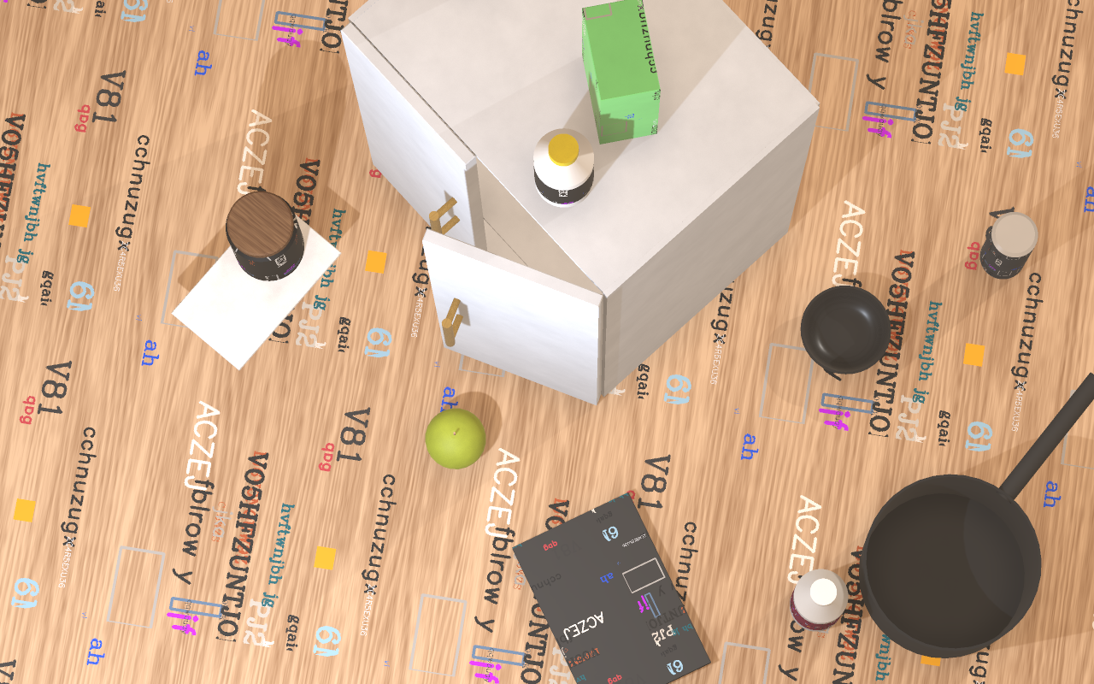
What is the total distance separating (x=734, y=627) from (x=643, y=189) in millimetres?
720

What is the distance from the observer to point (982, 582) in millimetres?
4271

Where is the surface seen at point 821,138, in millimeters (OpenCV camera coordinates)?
(324, -240, 4373)

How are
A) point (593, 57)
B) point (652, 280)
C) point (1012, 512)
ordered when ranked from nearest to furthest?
point (593, 57), point (652, 280), point (1012, 512)

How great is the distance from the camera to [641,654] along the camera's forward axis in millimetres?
4249

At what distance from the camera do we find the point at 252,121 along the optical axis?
4383 mm

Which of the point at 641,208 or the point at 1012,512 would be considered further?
the point at 1012,512

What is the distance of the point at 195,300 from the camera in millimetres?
4271

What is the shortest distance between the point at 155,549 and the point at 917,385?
90.5 cm

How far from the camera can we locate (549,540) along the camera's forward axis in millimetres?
4274

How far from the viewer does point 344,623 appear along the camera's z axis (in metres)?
4.27

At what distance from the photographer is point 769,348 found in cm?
432.8

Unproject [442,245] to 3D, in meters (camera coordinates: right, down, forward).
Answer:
(-0.106, -0.097, 3.740)

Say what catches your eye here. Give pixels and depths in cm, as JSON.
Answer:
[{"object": "book", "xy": [611, 599], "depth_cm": 426.1}, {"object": "box", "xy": [620, 70], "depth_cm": 358.5}]

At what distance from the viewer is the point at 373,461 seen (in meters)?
4.31

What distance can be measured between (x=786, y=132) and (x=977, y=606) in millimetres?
768

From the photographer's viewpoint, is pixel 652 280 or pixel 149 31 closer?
pixel 652 280

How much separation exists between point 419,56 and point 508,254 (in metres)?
0.60
